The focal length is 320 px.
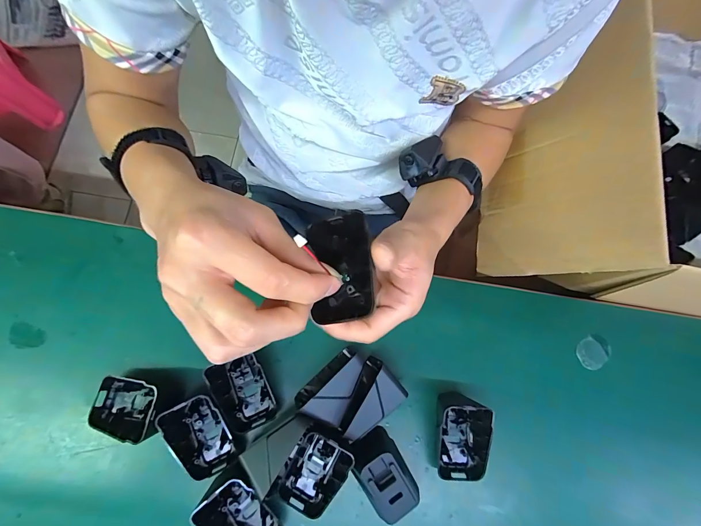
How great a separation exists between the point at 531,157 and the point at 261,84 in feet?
1.07

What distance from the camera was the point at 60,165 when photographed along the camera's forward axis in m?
1.06

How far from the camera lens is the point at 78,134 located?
3.696ft

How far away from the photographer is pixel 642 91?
1.071 ft

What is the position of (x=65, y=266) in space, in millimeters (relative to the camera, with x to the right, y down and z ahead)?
(-289, 4, 325)

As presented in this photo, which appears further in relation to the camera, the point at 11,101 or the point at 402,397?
the point at 11,101

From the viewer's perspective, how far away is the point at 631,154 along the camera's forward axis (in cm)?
31.9

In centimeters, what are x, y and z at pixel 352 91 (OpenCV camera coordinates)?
(0.2, -15.7, 29.2)

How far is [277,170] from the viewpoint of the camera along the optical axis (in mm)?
428

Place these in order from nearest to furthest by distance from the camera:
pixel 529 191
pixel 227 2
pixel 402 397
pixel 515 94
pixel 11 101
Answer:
pixel 227 2
pixel 402 397
pixel 515 94
pixel 529 191
pixel 11 101

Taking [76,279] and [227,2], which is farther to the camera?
[76,279]

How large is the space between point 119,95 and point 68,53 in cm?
148.2

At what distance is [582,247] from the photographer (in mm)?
325

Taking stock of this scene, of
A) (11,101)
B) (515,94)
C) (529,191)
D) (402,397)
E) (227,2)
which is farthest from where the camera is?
(11,101)

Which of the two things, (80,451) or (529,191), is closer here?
(80,451)

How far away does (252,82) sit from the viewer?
0.29 meters

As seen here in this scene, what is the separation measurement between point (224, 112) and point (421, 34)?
1.01 meters

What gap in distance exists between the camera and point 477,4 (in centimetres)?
22.0

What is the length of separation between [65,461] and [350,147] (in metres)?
0.40

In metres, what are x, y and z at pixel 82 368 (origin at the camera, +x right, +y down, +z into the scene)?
(-0.246, 0.097, 0.294)

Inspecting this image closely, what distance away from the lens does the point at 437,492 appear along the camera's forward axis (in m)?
0.29

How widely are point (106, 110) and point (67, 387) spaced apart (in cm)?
25.9

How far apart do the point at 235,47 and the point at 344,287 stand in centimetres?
21.8
